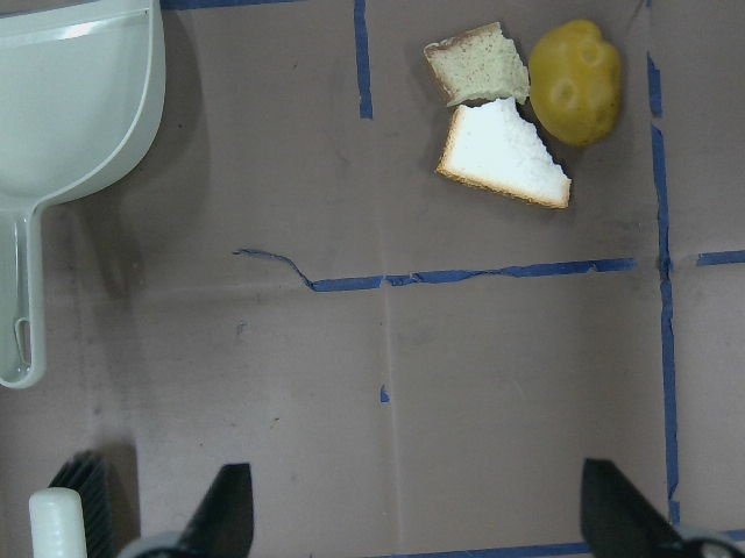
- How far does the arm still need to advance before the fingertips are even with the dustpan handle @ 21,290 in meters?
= 0.221
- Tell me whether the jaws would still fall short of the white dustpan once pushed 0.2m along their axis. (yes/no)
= Yes.
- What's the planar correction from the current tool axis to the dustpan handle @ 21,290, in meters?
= left 0.260; up 0.026
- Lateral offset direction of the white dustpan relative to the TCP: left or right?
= left
